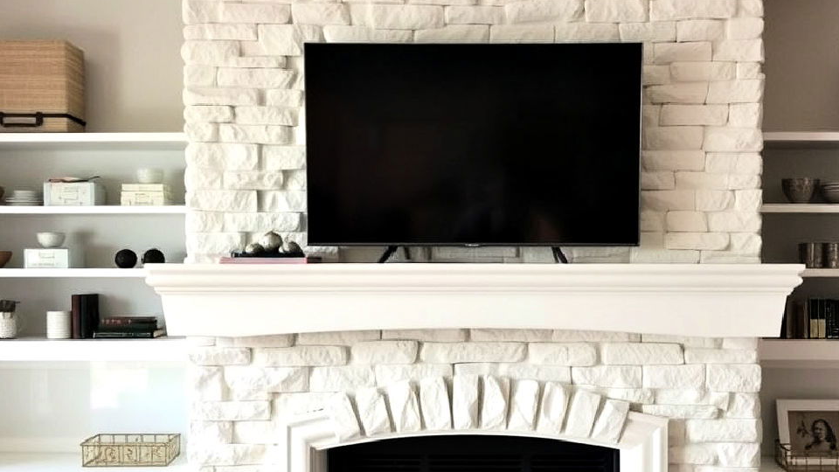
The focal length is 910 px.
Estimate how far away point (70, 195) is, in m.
3.271
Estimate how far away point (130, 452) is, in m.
3.264
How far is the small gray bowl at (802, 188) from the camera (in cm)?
323.2
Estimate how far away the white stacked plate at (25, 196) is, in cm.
331.2
